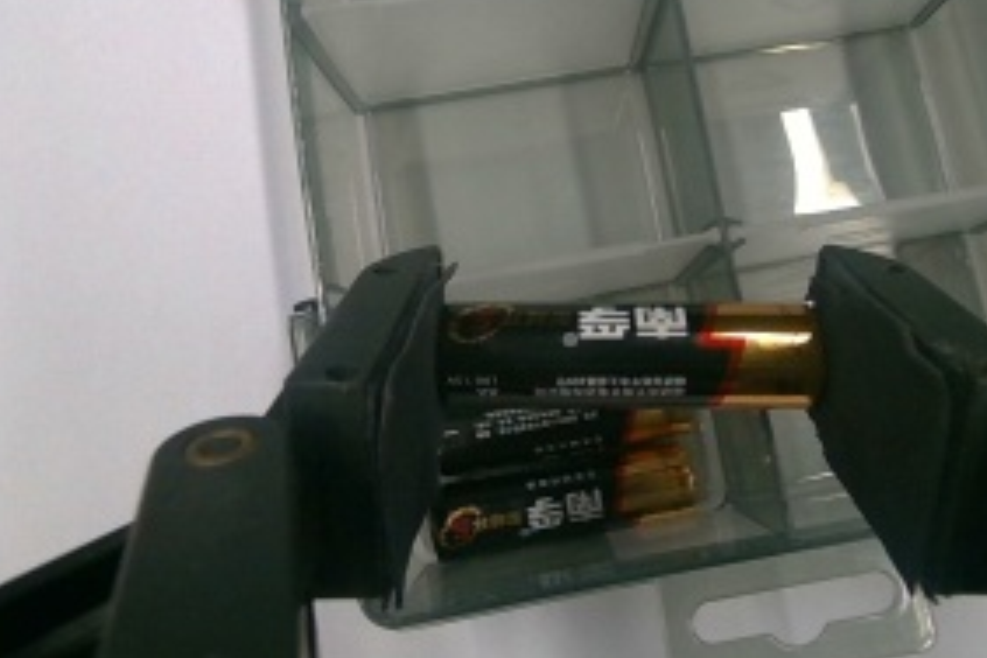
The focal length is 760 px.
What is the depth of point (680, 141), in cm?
14.3
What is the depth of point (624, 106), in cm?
16.7
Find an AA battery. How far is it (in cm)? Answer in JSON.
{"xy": [530, 355], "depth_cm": 8.9}
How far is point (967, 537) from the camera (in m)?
0.070
